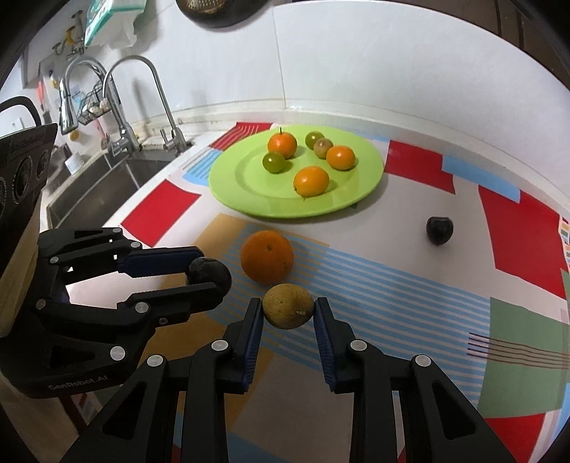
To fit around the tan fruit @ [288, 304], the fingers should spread 26 millimeters.
